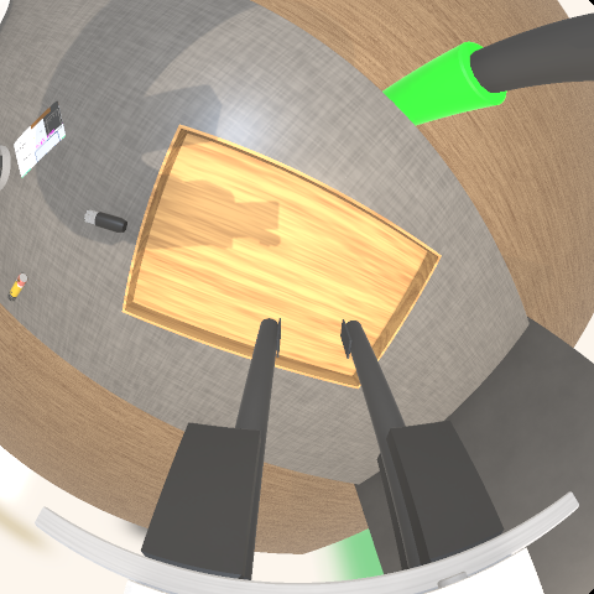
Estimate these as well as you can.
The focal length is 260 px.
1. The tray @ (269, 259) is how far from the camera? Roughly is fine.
Its depth is about 10 inches.
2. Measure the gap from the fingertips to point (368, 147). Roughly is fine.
Around 8 inches, I'd say.
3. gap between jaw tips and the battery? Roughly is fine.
I estimate 15 inches.
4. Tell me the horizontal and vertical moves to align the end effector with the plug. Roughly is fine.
7 inches left and 2 inches up, then it's aligned.
